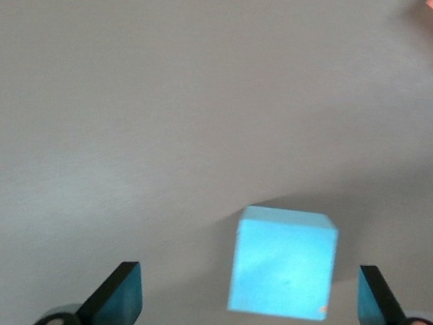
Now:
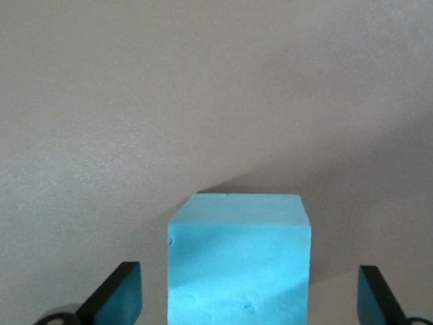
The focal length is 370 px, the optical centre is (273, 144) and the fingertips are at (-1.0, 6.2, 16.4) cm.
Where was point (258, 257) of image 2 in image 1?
[297, 249]
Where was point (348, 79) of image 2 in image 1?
[366, 134]
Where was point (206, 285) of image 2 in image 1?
[259, 265]
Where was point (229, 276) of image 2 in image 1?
[276, 260]
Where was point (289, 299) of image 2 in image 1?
[316, 280]
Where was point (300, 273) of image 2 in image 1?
[326, 262]
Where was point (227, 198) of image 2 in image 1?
[274, 210]
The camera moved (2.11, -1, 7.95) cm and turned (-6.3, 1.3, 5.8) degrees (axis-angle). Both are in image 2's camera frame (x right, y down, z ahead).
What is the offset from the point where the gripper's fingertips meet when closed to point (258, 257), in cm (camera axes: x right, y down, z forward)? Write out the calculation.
In image 1: (297, 249)
Lens distortion: small
Corrected for the turn = (297, 249) rotated by (6.3, -1.3, -5.8) degrees = (296, 204)
Disparity in y = 204 - 257 = -53 px
Pixels from centre = 204 - 144 = 60 px
Depth = (focal length × move down - pixels from centre × move ahead) / disparity = (370 × (-1) - 60 × 7.95) / (-53) = (-370 - 477) / (-53) = -847 / (-53) = 16.0 cm
Right of the camera = (x - centre x) × depth / focal length = (258 - 273) × 16.0 / 370 = -0.6 cm
Down from the camera = (y - centre y) × depth / focal length = (257 - 144) × 16.0 / 370 = 4.9 cm
Offset = (right, down, depth) - fingertips = (-0.6, 4.9, 16.0) - (-1.0, 6.2, 16.4) = (0.4, -1.3, -0.4) cm
Between the fingers? maybe
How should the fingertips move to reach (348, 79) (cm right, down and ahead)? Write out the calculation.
In image 1: (366, 134)
Lens distortion: small
Corrected for the turn = (366, 134) rotated by (6.3, -1.3, -5.8) degrees = (354, 84)
Disparity in x = 354 - 348 = 6 px, too small to triangulate
Depth by eye ≈ 20.8 cm
Right of the camera = (x - centre x) × depth / focal length = (348 - 273) × 20.8 / 370 = 4.2 cm
Down from the camera = (y - centre y) × depth / focal length = (79 - 144) × 20.8 / 370 = -3.7 cm
Offset = (right, down, depth) - fingertips = (4.2, -3.7, 20.8) - (-1.0, 6.2, 16.4) = (5.2, -9.9, 4.4) cm
Between the fingers? no
